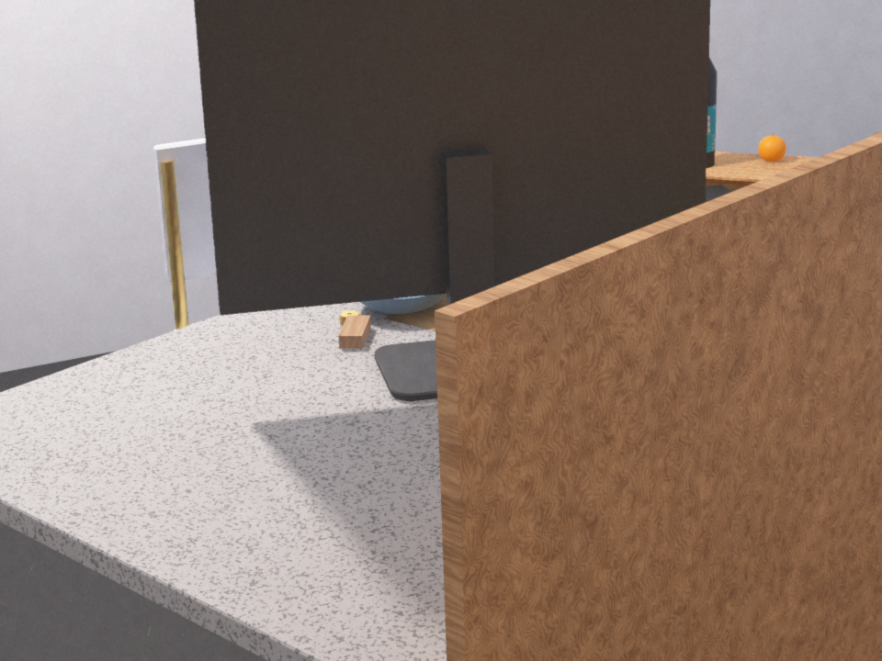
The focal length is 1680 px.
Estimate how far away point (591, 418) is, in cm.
137.1
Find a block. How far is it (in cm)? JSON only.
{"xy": [355, 331], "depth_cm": 217.7}
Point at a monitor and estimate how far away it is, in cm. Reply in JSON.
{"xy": [439, 144], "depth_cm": 198.1}
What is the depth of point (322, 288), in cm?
201.3
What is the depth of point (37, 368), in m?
4.559
